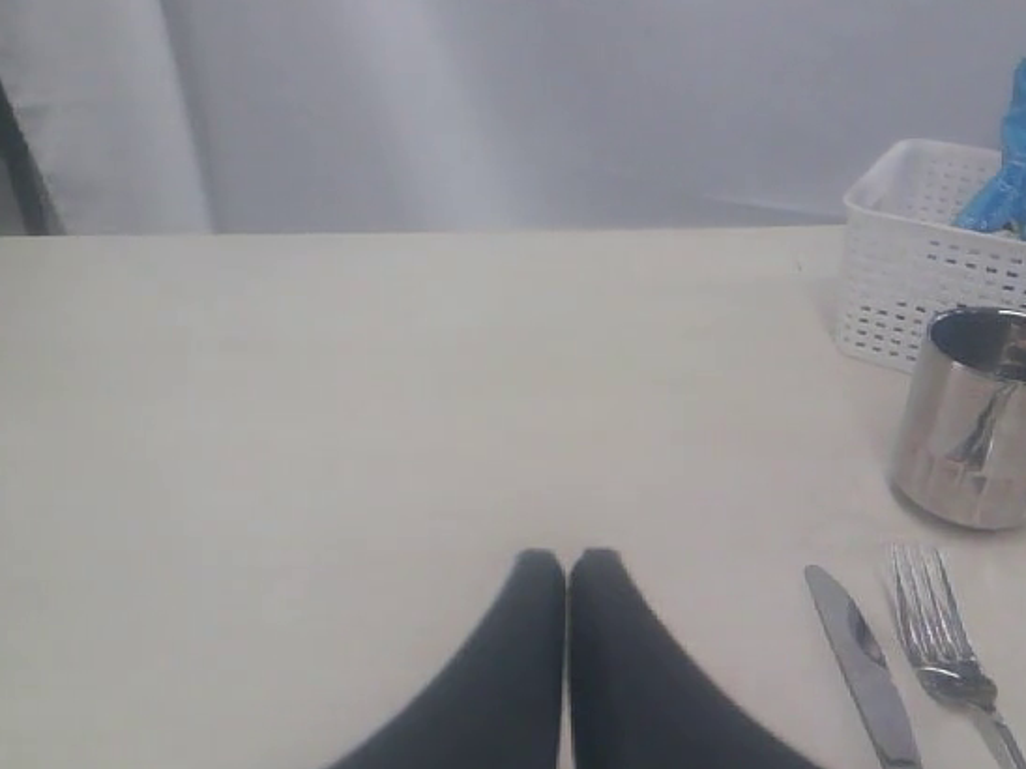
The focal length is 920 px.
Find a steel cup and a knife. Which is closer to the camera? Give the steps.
Steel cup: pixel (989, 416), depth: about 37.3 cm
Knife: pixel (867, 683), depth: about 33.6 cm
Depths: 33.6 < 37.3
Answer: knife
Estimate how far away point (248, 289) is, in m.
0.590
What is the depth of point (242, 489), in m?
0.424
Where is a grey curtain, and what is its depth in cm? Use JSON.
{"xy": [540, 94], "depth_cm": 83.7}
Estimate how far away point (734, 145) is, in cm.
88.7
